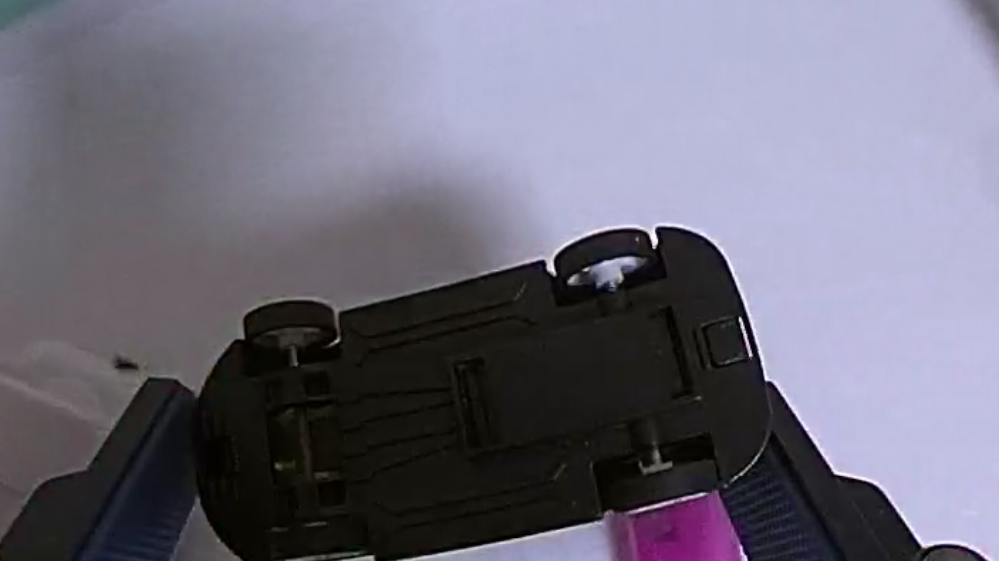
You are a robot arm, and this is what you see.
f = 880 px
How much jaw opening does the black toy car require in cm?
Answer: ~3.2 cm
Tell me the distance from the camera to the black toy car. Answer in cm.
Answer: ~9.8 cm
